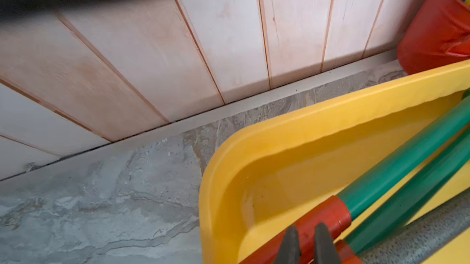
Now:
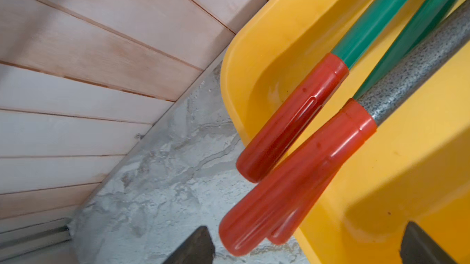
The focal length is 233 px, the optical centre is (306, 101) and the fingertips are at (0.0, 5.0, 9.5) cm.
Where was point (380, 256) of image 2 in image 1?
out of view
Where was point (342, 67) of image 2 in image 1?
[346, 218]
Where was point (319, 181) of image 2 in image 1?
out of view
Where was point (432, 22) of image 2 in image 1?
[418, 202]
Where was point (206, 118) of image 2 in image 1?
[147, 186]
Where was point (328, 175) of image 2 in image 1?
out of view
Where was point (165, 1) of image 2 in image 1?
[178, 51]
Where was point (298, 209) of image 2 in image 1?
out of view
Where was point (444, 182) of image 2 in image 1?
out of view
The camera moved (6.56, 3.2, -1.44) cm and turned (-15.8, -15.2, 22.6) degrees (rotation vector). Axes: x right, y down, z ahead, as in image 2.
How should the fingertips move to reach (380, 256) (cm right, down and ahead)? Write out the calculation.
Match in image 1: out of view, so can't triangulate
Depth ≈ 20.8 cm
Right of the camera ≈ 6.6 cm
Down from the camera ≈ 13.0 cm
Offset = (right, down, depth) - fingertips = (6.6, 13.0, 20.8) - (0.0, 5.0, 9.5) = (6.6, 8.0, 11.3) cm
Between the fingers? no
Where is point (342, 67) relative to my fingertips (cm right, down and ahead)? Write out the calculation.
Match in image 1: (346, 218)
Lens distortion: small
Corrected for the turn = (346, 218) rotated by (15.8, 15.2, -22.6) degrees = (438, 119)
Parallax in x = 438 - 342 = 96 px
Pixels from centre = 438 - 306 = 132 px
Depth = (focal length * move right - pixels from centre * move ahead) / parallax = (233 * 6.56 - 132 * (-1.44)) / 96 = (1528.48 - (-190.08)) / 96 = 1718.56 / 96 = 17.9 cm
Right of the camera ≈ 2.7 cm
Down from the camera ≈ -2.4 cm
Offset = (right, down, depth) - fingertips = (2.7, -2.4, 17.9) - (0.0, 5.0, 9.5) = (2.7, -7.4, 8.4) cm
Between the fingers? no
